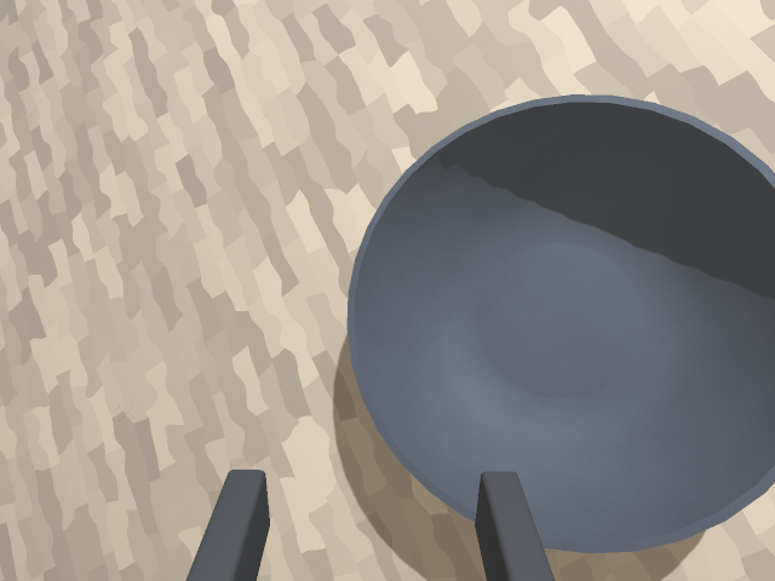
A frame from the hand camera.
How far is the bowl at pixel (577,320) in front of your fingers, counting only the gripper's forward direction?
Approximately 10.0cm.
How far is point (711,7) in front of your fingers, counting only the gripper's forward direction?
Approximately 15.7cm.
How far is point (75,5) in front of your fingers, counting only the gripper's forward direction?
Approximately 30.6cm.
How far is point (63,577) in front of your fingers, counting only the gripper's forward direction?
Approximately 10.7cm.
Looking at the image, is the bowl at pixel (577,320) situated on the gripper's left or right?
Right.
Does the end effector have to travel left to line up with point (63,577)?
Yes.
